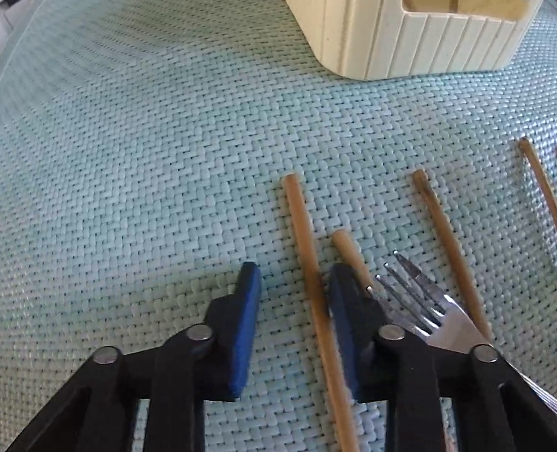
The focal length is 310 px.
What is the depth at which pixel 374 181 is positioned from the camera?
0.464ft

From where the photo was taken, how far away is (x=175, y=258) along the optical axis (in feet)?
0.438

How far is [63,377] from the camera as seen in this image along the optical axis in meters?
0.114

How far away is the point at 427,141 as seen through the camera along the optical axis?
0.484ft

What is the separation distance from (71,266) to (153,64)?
138 millimetres

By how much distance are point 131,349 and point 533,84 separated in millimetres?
309

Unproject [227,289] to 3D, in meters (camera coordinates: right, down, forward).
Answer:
(-0.021, 0.027, 0.128)

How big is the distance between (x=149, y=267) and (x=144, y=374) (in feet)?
0.222

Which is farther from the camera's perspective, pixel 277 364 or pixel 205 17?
pixel 205 17

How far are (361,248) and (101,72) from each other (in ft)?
0.681

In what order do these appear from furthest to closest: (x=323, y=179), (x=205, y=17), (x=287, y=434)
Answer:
(x=205, y=17) → (x=323, y=179) → (x=287, y=434)

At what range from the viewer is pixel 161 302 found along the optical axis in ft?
0.417

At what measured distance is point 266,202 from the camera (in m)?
0.141

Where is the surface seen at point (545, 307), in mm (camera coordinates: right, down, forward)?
(131, 45, 111)

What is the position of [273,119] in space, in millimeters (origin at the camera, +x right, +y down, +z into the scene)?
(-3, -55, 156)

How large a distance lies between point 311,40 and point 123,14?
0.185 meters

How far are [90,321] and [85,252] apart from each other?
35 mm

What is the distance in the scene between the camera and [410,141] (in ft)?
0.485

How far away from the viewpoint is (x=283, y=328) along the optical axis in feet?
0.398

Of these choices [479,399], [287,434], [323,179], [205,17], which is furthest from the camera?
[205,17]

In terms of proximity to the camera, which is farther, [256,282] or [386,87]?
[386,87]

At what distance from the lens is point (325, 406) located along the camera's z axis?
10.9 cm
